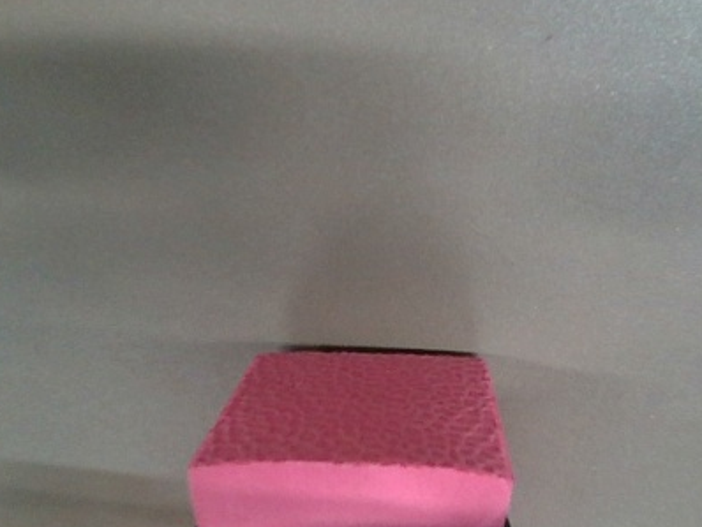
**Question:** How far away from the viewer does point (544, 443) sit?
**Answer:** Point (544, 443) sits about 18.5 centimetres away.

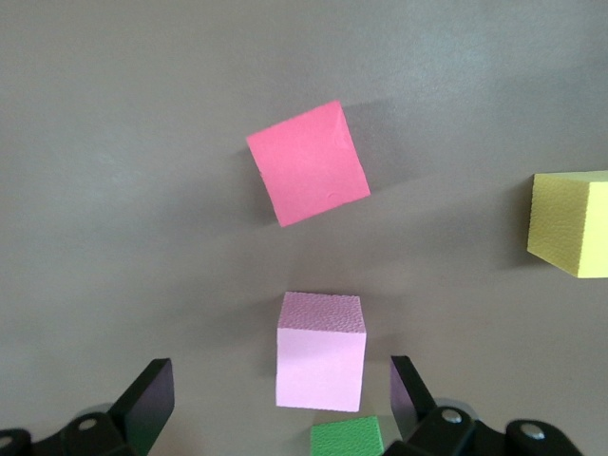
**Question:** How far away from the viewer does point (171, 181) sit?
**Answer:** Point (171, 181) sits about 28.6 centimetres away.

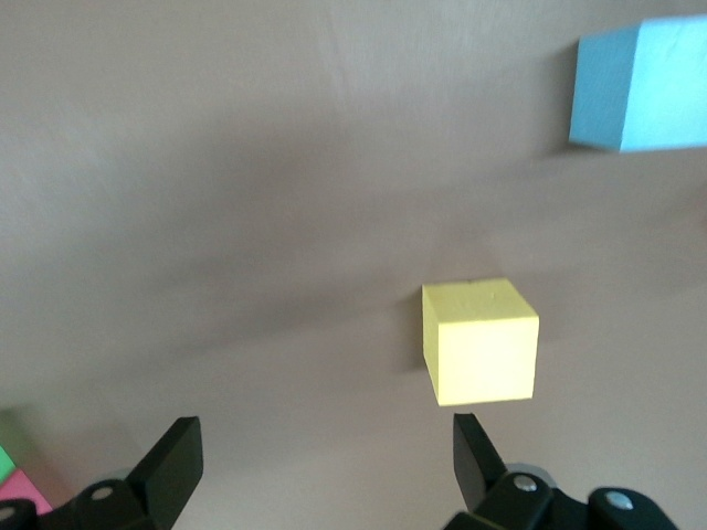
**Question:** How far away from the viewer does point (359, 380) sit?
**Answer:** Point (359, 380) sits about 34.3 centimetres away.

